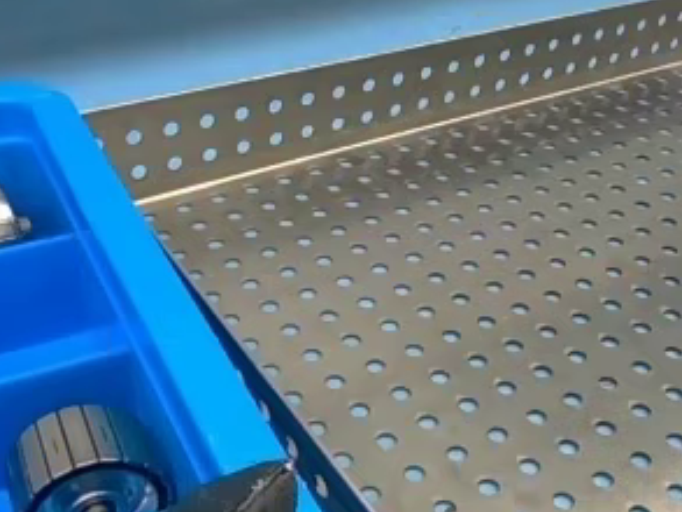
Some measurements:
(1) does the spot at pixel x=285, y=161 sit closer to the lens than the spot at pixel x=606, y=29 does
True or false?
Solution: true
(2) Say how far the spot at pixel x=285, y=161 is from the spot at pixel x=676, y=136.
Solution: ~0.186m
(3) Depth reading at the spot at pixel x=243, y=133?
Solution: ~0.409m
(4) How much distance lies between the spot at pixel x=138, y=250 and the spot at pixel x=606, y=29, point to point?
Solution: ~0.337m
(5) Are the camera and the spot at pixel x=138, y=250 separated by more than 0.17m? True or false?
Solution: true
